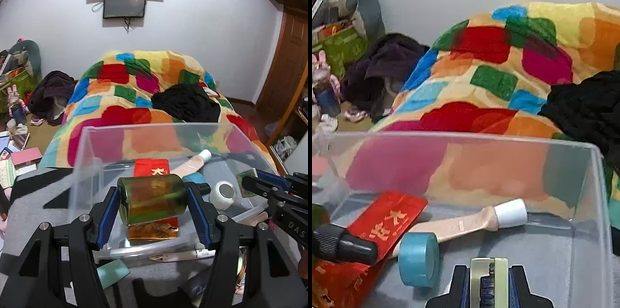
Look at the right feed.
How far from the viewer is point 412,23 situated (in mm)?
1655

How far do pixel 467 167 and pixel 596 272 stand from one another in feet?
0.44

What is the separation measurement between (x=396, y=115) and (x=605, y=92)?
437 millimetres

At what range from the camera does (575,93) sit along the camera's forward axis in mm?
550

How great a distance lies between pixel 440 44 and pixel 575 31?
14.52 inches

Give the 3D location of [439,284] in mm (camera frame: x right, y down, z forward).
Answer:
(-21, 93, 186)

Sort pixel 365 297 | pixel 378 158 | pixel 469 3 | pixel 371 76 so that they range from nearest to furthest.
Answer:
pixel 365 297 → pixel 378 158 → pixel 371 76 → pixel 469 3

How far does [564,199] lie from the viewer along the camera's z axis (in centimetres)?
21.3

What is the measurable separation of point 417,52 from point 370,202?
33.03 inches

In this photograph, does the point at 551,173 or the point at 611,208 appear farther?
the point at 611,208

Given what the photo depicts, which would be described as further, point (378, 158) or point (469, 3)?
point (469, 3)

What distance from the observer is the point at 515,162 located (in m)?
0.21

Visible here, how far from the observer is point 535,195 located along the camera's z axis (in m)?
0.22

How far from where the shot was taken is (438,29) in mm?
1649

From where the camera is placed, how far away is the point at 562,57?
0.68 metres

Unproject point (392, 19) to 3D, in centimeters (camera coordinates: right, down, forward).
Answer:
(-48.7, -90.5, 166.3)

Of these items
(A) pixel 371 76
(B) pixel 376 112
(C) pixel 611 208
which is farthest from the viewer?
(B) pixel 376 112

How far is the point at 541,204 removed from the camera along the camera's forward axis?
222mm

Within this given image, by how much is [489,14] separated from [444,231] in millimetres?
741

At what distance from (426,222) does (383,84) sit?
793 millimetres

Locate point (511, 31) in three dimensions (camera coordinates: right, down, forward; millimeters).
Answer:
(117, -337, 704)

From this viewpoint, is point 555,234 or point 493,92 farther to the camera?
point 493,92

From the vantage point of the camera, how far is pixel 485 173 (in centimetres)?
22.2
